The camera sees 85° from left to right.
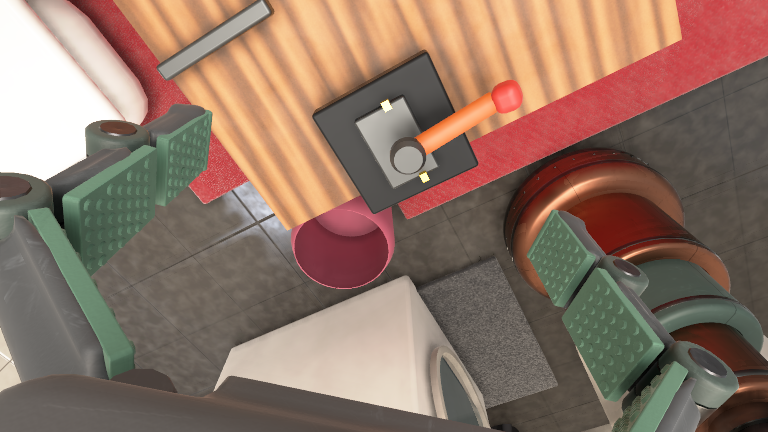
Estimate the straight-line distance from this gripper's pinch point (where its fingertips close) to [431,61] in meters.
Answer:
0.30

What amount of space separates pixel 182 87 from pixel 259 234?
3.546ft

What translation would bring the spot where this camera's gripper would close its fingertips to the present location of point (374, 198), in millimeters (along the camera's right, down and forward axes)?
(-11, -10, 329)

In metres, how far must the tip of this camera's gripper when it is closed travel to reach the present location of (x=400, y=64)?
0.30

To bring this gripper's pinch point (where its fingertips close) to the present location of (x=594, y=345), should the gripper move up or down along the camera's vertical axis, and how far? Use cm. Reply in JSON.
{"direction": "down", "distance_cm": 5.1}

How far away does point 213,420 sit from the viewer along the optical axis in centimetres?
4.2

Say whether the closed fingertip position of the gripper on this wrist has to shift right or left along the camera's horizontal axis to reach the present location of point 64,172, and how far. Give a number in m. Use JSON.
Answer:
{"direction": "left", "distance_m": 0.075}

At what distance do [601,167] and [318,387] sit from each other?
3.527 feet

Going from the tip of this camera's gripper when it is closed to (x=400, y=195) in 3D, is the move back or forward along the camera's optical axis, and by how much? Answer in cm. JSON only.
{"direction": "forward", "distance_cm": 32.7}

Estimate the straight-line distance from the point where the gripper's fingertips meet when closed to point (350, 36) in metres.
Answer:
0.32

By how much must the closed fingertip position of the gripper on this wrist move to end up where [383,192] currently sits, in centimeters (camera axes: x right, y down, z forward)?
(0.0, -1.7, 32.5)

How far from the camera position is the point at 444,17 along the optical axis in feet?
1.41

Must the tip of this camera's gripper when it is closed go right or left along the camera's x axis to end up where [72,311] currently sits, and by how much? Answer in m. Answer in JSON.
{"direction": "left", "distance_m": 0.050}

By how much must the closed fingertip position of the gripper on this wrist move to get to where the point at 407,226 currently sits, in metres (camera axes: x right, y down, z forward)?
(0.083, 0.048, 1.313)

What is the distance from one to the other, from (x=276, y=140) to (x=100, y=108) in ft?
2.54

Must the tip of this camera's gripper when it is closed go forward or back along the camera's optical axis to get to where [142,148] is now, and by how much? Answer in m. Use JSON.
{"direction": "back", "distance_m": 0.053}

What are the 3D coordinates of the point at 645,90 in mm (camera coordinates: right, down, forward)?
(761, -365, 1219)

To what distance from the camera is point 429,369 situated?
1.32 metres

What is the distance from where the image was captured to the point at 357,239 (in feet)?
4.85

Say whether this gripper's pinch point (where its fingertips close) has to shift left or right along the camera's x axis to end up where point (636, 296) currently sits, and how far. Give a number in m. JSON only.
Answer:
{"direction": "right", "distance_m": 0.080}
